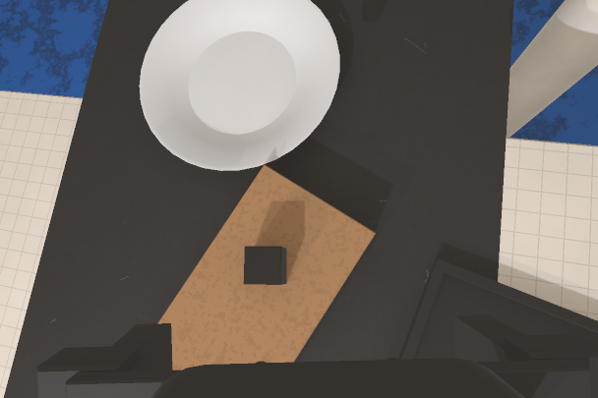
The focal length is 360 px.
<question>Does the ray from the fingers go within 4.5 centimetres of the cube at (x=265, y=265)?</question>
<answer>yes</answer>
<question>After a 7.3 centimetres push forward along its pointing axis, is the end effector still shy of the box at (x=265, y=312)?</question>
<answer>yes</answer>
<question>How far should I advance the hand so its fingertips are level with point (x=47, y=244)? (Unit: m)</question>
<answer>About 0.215 metres.</answer>
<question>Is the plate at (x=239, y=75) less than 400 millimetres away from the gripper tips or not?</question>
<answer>yes</answer>
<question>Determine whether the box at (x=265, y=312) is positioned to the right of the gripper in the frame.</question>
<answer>no</answer>
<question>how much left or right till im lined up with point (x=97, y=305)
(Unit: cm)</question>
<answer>Close to 18.4 centimetres to the left.</answer>
